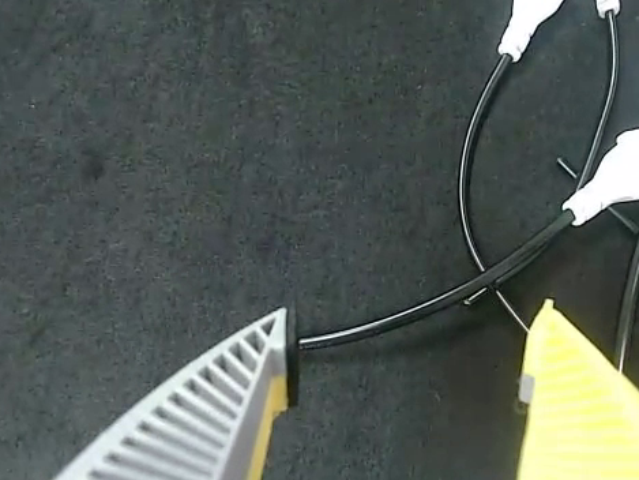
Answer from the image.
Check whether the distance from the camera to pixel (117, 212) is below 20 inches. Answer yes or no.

yes

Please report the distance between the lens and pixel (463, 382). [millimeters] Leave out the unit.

208

